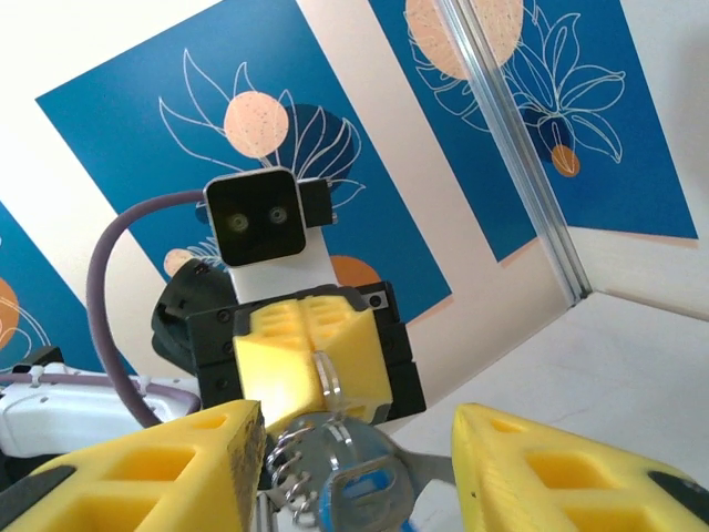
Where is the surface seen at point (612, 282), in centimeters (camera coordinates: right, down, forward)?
(47.5, 2.9, 79.0)

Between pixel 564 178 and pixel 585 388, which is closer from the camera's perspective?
pixel 585 388

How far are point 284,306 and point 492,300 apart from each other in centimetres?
73.5

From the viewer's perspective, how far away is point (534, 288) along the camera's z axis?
2.836ft

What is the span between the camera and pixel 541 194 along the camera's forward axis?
0.809m

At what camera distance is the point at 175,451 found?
2.82 inches

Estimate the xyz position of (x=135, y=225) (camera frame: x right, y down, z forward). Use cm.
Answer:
(-33.9, -6.3, 67.8)

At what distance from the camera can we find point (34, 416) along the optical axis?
326 millimetres

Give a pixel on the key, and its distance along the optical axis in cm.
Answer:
(368, 490), 11.2 cm

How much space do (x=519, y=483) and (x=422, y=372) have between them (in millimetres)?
799

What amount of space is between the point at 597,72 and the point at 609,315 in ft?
1.299

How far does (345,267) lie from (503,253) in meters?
0.313

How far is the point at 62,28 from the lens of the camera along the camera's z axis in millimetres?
616

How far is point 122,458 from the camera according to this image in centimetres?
6.7

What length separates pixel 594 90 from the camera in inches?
23.49

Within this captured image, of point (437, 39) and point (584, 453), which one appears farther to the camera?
point (437, 39)

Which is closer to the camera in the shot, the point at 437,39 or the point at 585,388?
the point at 585,388

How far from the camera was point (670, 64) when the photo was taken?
1.602 feet
